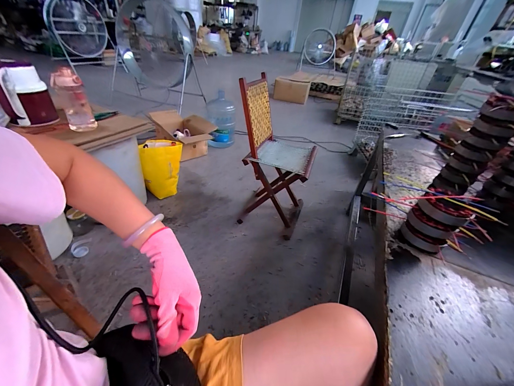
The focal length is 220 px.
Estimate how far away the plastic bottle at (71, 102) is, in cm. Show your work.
Endpoints: (59, 66), (88, 131)
Actual size ≈ 28.3 cm
Apparent size = sqrt((88 - 59)^2 + (131 - 66)^2) = 71 px
Distance = focal length * actual size / apparent size = 220 * 28.3 / 71 = 87.7 cm
